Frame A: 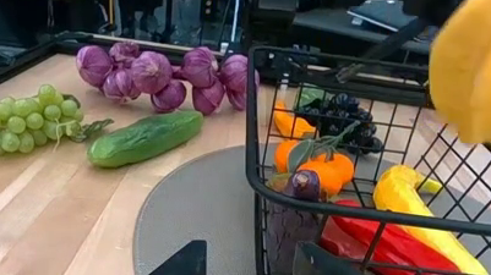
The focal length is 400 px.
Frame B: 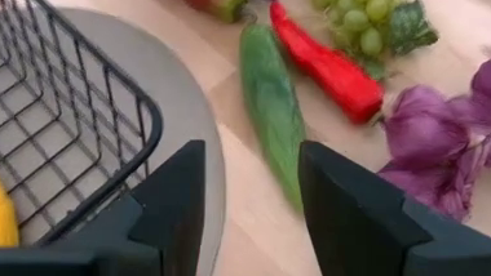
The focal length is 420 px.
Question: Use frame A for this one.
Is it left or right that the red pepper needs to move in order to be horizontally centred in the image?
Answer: left

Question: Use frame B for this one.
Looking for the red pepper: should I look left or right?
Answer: right

